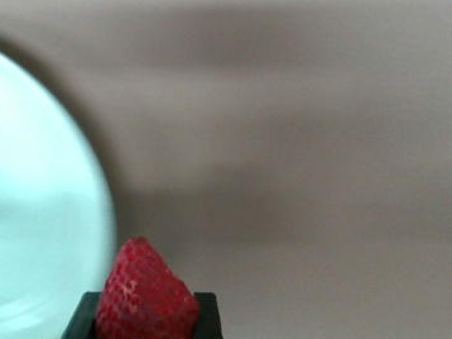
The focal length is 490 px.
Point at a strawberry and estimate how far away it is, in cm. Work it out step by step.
Pixel: (147, 313)
Endpoints: (98, 303), (194, 327)
Apparent span = √((194 − 98)² + (327 − 303)²) = 99 px
Actual span ≈ 2.7 cm
Distance = focal length × actual span ÷ apparent span = 490 × 2.7 ÷ 99 = 13.4 cm
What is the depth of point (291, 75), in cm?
22.6
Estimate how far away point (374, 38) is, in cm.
21.7
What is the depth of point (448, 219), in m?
0.243
